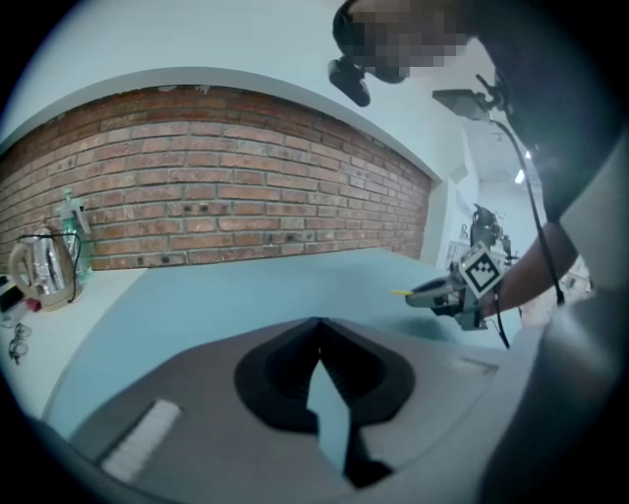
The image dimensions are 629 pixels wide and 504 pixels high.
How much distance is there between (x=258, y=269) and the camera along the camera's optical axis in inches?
19.62

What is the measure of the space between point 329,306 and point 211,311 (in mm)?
265

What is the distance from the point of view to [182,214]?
39.9 cm

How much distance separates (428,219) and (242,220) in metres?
1.667

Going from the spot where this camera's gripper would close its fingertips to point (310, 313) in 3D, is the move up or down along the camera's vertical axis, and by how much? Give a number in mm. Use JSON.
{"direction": "down", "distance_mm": 88}

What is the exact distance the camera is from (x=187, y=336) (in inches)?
7.55

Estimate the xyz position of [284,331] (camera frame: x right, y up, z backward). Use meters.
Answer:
(-0.019, -0.052, -0.086)

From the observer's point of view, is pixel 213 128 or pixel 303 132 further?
pixel 303 132

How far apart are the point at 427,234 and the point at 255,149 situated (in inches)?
65.44

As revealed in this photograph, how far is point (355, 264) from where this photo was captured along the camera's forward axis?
0.618 m

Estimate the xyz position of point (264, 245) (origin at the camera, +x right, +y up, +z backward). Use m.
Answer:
(-0.203, 0.013, -0.580)

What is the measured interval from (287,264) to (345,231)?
1.222 feet

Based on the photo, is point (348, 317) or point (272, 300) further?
point (272, 300)

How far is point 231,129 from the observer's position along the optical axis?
0.398m

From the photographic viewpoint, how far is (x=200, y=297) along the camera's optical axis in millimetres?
301

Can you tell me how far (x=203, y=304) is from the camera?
281 millimetres

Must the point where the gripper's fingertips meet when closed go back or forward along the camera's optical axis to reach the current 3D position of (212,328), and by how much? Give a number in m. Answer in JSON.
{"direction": "forward", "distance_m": 0.116}

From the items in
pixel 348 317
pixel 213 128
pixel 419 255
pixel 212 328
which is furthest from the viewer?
pixel 419 255

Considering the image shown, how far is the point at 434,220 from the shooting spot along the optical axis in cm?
126.5

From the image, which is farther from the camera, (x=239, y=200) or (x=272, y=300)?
(x=239, y=200)

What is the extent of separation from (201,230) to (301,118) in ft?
1.938

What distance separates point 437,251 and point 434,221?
11.92 inches

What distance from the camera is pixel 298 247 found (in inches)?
25.95

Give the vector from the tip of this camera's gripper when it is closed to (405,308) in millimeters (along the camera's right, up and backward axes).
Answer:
(223, -101, -224)

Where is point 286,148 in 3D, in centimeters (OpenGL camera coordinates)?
(-11.4, 39.7, -51.7)

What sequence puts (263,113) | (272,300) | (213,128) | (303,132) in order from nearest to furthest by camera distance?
(272,300), (213,128), (263,113), (303,132)

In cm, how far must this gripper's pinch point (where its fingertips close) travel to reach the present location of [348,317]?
22.7
